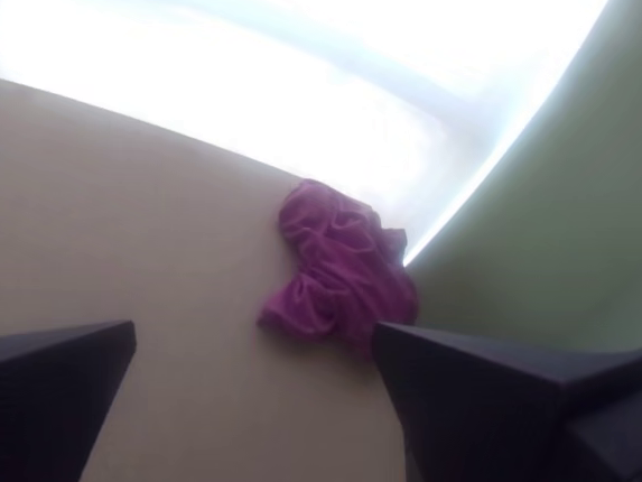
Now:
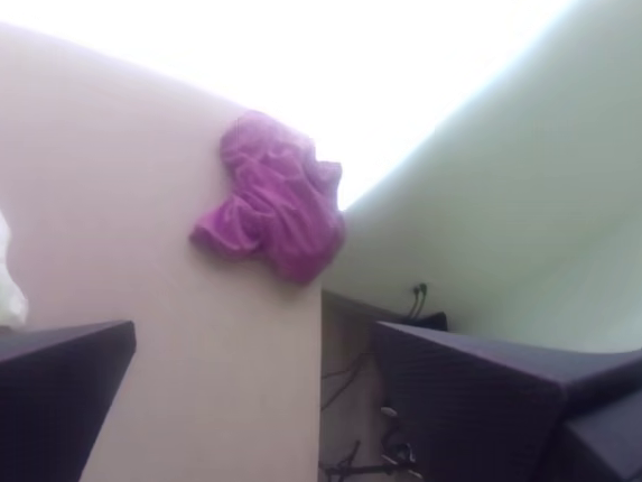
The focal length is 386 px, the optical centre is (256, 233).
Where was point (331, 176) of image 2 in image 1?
[397, 244]
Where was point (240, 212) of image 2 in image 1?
[310, 291]
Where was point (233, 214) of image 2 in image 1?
[303, 294]
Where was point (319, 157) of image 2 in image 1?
[384, 225]
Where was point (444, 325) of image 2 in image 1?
hidden
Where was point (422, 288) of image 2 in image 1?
hidden
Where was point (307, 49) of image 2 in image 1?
[352, 114]
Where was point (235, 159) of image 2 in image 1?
[298, 234]
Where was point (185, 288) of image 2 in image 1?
[257, 379]
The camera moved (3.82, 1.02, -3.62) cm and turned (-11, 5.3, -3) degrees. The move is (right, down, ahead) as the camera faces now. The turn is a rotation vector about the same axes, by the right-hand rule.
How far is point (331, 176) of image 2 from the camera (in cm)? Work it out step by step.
Same point in image 1: (397, 244)
Lens distortion: too large to triangulate
Depth ≈ 52.7 cm
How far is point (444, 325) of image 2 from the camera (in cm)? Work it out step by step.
Same point in image 1: hidden, so can't triangulate
Depth ≈ 160.6 cm
